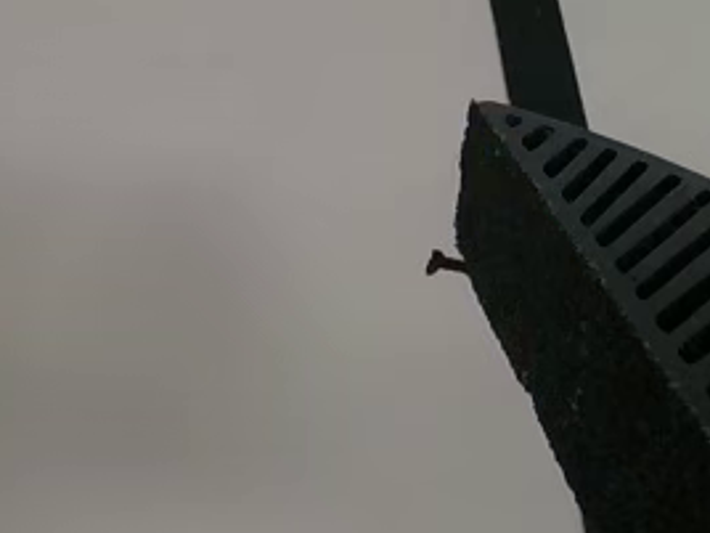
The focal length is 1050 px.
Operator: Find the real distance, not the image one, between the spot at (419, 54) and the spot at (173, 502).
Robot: The 3D distance between the spot at (419, 54) and the spot at (173, 502) comes to 177 millimeters.
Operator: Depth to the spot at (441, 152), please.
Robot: The z-distance from the camera to the spot at (441, 152) is 344 millimeters.
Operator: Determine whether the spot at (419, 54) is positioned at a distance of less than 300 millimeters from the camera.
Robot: nope
